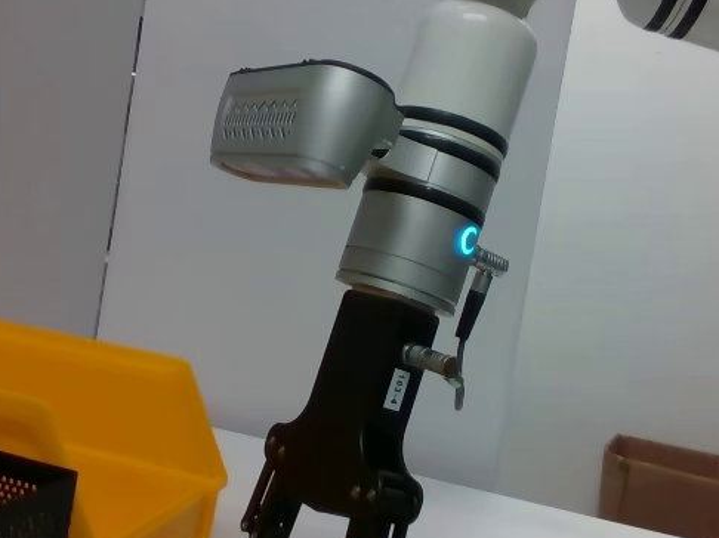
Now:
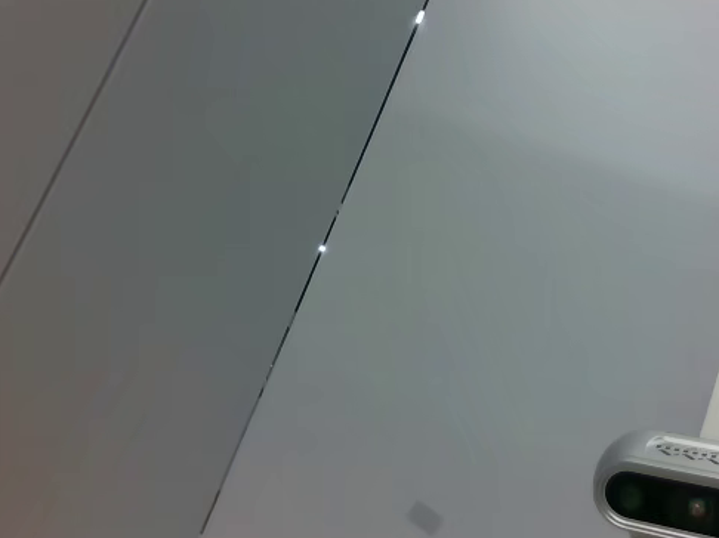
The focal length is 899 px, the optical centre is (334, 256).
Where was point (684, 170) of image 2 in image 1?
out of view
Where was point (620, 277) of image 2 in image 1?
out of view
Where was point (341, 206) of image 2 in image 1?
out of view
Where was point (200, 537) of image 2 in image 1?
[113, 227]
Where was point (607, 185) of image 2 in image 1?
out of view
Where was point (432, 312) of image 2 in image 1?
out of view
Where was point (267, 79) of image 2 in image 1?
out of view
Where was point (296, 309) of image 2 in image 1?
out of view
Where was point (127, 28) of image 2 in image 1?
out of view
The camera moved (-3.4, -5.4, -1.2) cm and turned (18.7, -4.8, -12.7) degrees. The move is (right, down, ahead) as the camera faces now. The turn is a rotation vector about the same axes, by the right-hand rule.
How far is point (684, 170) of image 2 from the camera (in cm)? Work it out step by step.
Match in image 1: out of view, so can't triangulate
Estimated depth ≈ 89.5 cm
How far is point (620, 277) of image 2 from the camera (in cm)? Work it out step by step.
Match in image 1: out of view, so can't triangulate
Estimated depth ≈ 87.6 cm
